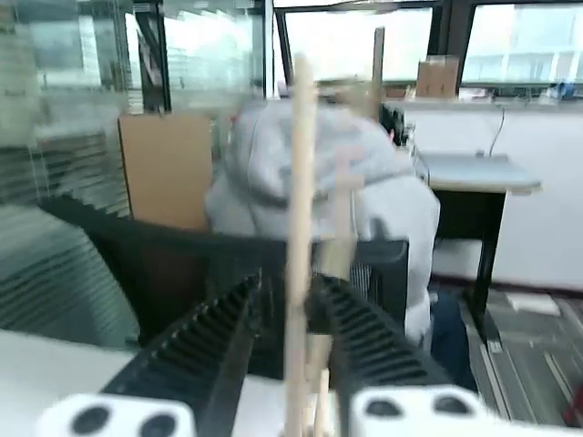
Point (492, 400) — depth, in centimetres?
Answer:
~129.0 cm.
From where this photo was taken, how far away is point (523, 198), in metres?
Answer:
~1.726 m.
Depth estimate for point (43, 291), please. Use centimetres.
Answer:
~87.5 cm.
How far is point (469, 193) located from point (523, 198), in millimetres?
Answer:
~345 mm.
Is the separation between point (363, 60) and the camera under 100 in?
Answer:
Yes.
